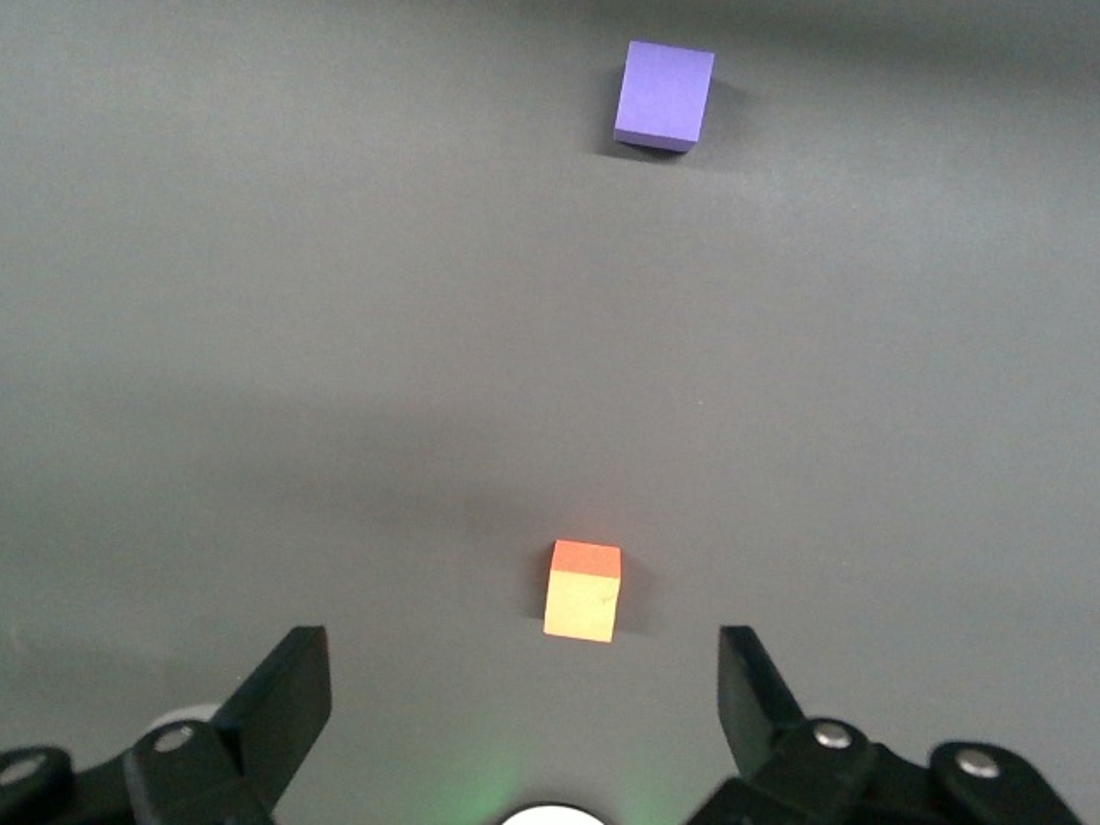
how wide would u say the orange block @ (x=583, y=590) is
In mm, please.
About 61 mm.
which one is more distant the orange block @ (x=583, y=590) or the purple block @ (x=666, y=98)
Looks like the orange block.
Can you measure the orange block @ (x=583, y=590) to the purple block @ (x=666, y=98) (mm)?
It comes to 396 mm.
